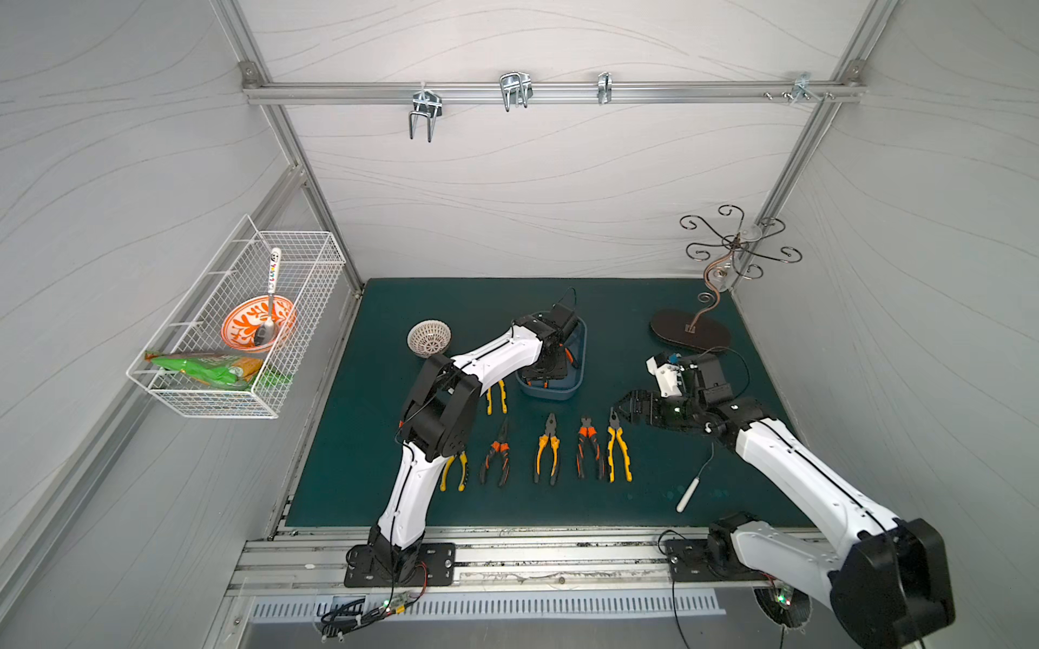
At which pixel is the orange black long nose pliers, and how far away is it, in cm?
(497, 447), 88.9 cm
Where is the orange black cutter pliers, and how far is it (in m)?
(587, 431), 0.913 m
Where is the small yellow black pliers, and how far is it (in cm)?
(615, 431), 91.4 cm
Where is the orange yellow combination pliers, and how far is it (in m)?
(550, 435), 0.908 m
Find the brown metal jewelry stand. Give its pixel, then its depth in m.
(673, 326), 1.110 m
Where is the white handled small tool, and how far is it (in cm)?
(695, 482), 84.0 cm
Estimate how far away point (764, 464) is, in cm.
53.9
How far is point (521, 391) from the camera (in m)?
0.993
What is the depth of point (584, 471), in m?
0.854
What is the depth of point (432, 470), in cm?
57.9
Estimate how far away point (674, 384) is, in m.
0.764
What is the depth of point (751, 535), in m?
0.622
